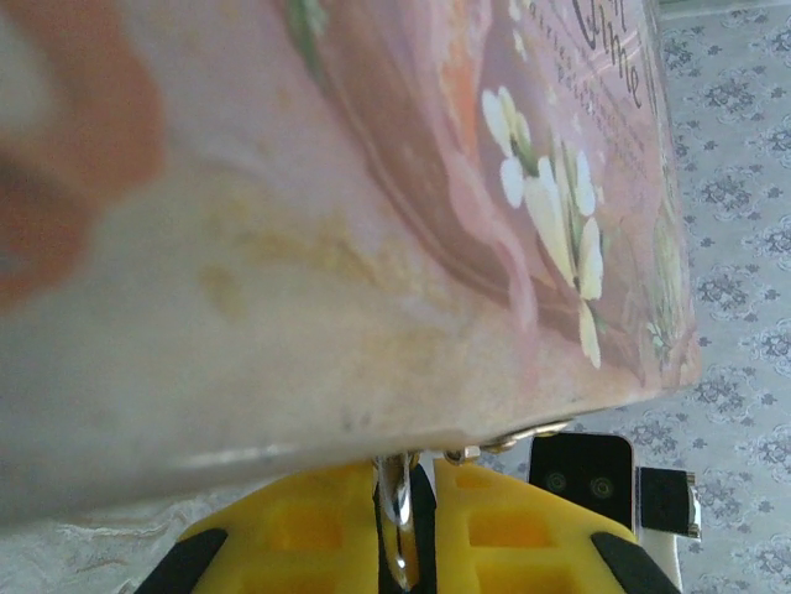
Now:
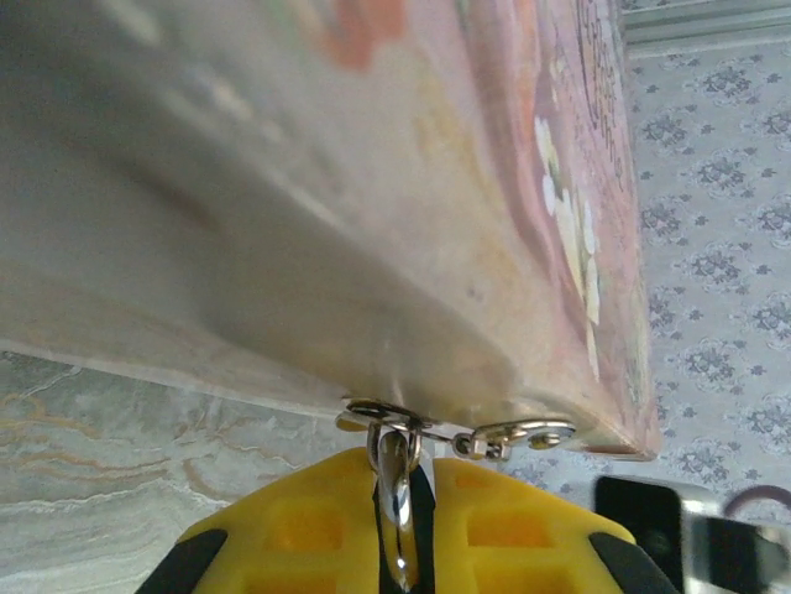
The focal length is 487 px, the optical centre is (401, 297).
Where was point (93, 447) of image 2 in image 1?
out of view
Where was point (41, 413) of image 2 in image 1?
out of view
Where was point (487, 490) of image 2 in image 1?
on the gripper
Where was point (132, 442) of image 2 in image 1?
out of view
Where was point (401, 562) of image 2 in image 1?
moved
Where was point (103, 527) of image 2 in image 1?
out of view
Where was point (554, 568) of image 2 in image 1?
on the gripper
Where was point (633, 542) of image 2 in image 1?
on the gripper
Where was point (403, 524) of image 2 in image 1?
moved
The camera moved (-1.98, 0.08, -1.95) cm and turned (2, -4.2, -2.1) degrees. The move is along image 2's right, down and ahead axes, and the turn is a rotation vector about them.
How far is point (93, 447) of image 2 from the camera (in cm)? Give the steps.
Match in image 1: out of view, so can't triangulate
Depth ≈ 12.5 cm
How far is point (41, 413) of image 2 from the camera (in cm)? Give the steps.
Match in image 1: out of view, so can't triangulate
Depth ≈ 11.3 cm
